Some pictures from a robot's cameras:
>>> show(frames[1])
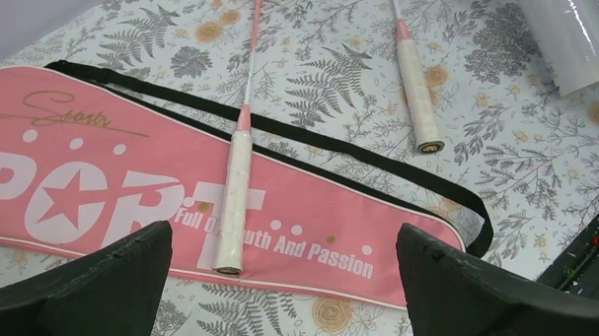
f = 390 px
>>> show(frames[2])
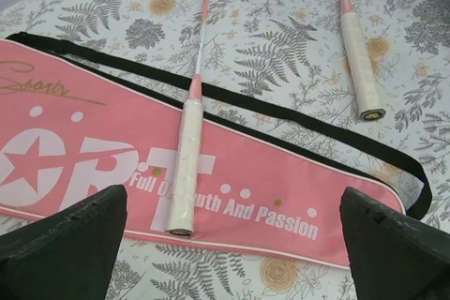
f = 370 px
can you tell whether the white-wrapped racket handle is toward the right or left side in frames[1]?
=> Right.
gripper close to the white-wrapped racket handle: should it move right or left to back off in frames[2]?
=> Left.
